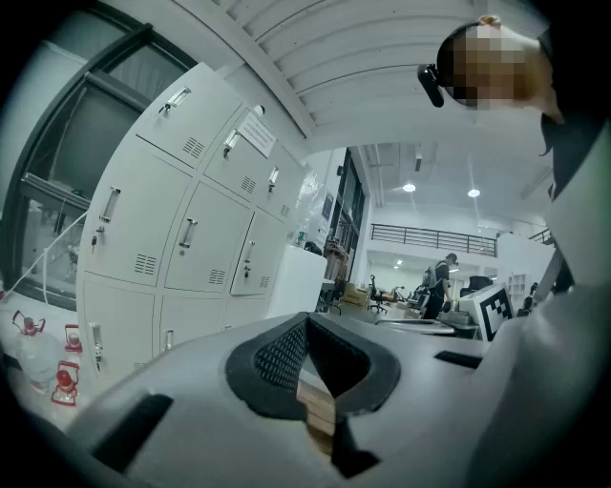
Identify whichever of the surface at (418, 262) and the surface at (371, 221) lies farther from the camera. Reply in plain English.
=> I'd go with the surface at (371, 221).
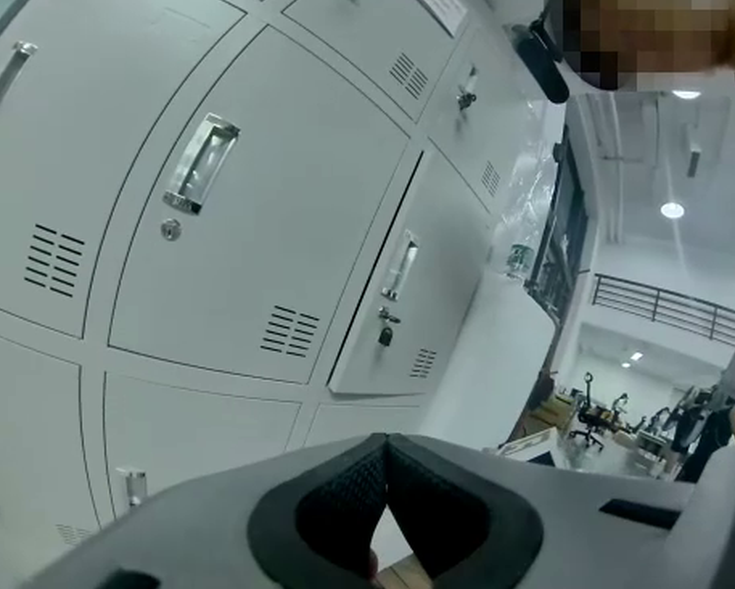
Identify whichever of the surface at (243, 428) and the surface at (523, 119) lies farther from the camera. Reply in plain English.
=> I'd go with the surface at (523, 119).
